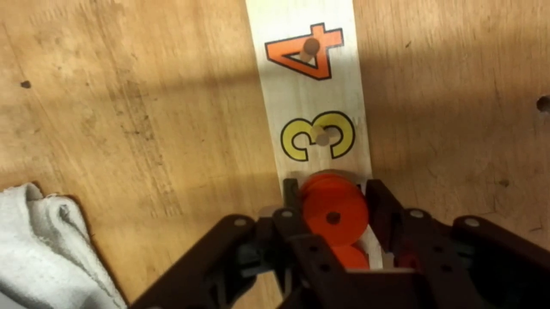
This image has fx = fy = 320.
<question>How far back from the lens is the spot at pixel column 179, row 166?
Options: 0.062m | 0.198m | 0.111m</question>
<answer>0.198m</answer>
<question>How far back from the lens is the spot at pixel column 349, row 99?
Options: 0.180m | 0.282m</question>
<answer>0.180m</answer>
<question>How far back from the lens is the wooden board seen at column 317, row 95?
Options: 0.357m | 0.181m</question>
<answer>0.181m</answer>
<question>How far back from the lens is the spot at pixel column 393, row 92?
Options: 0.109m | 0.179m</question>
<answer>0.179m</answer>
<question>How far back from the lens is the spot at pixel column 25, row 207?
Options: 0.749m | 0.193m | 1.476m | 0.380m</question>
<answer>0.193m</answer>
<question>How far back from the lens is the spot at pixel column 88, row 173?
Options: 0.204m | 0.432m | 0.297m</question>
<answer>0.204m</answer>
